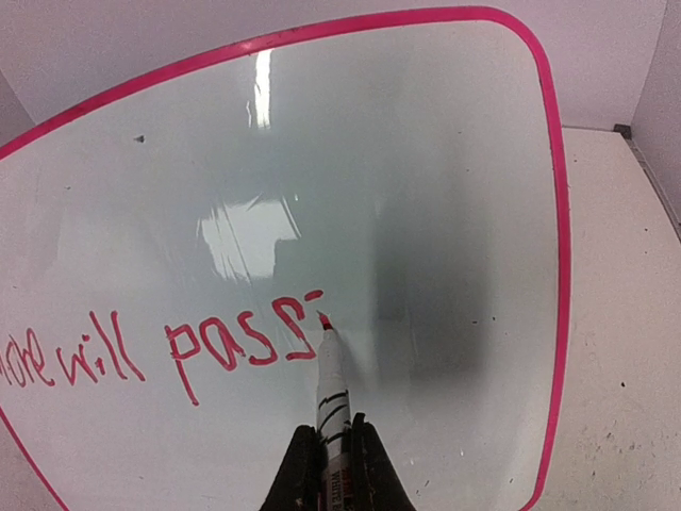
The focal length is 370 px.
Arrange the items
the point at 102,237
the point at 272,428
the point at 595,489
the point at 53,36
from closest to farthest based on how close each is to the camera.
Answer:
the point at 102,237 < the point at 272,428 < the point at 595,489 < the point at 53,36

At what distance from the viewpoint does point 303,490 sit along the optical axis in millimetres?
61

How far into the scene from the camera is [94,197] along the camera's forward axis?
0.427 feet

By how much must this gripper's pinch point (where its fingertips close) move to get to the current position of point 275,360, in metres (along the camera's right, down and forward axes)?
(-0.026, -0.008, 0.052)

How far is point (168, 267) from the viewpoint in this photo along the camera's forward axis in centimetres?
13.7

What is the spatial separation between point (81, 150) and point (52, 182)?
23 mm

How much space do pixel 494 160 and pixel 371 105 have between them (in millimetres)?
49

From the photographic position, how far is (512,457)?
0.158 meters

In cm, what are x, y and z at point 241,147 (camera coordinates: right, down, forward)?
(-3.3, -3.9, 12.5)

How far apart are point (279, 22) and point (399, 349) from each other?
0.465 m

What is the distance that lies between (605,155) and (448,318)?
17.06 inches

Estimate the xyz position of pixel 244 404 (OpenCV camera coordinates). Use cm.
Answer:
(-4.0, 6.6, 15.2)

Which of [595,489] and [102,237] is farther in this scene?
[595,489]

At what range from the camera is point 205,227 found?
133 mm

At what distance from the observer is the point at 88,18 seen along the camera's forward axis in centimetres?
41.4

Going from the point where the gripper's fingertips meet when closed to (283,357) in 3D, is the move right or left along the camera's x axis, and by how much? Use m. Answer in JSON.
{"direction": "left", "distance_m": 0.022}

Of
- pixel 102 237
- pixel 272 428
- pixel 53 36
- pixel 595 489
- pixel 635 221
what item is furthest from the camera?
pixel 53 36

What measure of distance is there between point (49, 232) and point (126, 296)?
51mm

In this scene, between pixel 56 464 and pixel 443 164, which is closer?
pixel 443 164

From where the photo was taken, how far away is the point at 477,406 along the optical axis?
14.9cm

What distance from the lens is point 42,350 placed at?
15.1 cm

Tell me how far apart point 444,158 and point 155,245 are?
115mm

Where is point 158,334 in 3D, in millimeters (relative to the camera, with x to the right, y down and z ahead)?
(-76, 34, 145)

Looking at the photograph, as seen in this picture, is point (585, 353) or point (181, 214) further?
point (585, 353)

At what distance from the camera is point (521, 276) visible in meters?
0.134

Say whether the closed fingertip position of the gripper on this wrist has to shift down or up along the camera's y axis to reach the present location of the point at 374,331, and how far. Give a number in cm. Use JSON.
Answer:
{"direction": "up", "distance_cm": 2.2}

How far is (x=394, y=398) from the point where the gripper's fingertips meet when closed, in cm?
6.1
